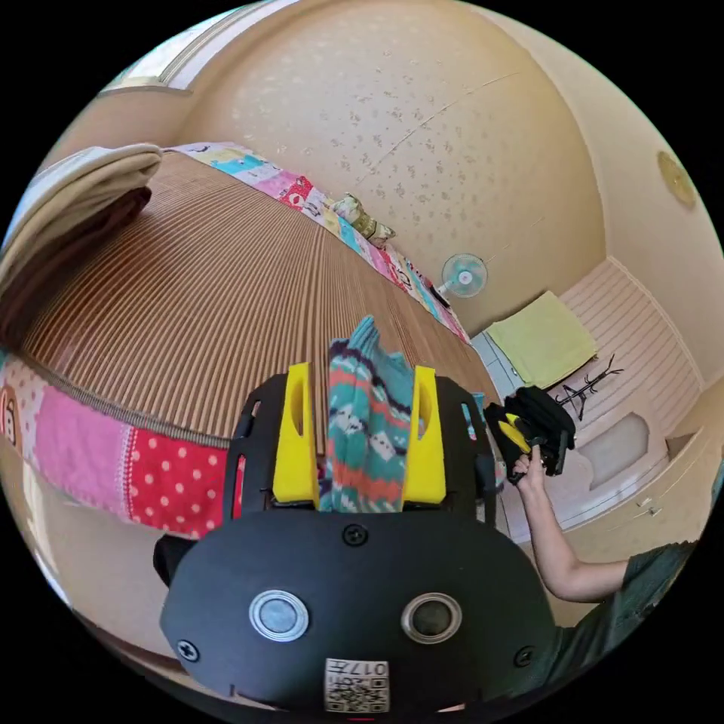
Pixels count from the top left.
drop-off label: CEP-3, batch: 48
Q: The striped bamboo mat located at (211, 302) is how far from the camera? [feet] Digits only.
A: 1.1
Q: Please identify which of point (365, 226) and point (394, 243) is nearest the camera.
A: point (365, 226)
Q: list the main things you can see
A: A bed with a brown striped mat, a colorful patterned bed edge, folded blankets, a fan, a yellow-green cloth, a black branched rack, a white door and a person's arm with a second gripper.
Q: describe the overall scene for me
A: This is a fisheye view of a bedroom with patterned beige wallpaper and a bed covered by a brown striped mat. A black gripper with yellow jaws is in the foreground, and a person on the right has another similar device in hand. A fan and a pale paneled door are in the background.
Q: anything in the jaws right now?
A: Yes, the yellow jaws have a teal patterned knit item, which looks like a sock, between them.
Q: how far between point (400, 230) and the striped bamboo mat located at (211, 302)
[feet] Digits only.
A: 7.1
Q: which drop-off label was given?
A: CEP-3
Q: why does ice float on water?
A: Ice is less dense than liquid water because water expands as it freezes.
